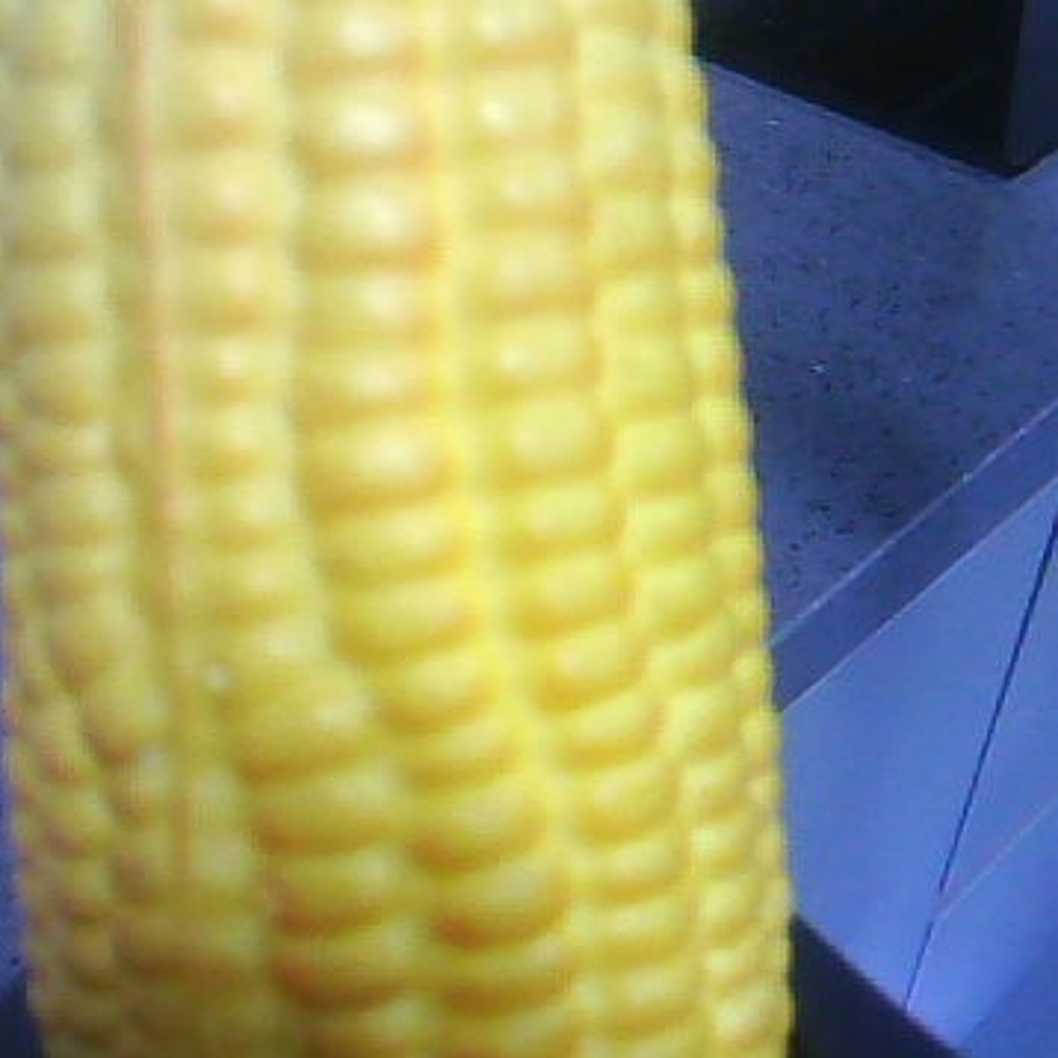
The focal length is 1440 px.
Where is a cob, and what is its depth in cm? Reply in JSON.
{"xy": [397, 737], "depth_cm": 8.1}
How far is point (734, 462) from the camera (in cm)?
8.6
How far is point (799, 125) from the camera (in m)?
0.668
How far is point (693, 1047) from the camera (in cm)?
8.5
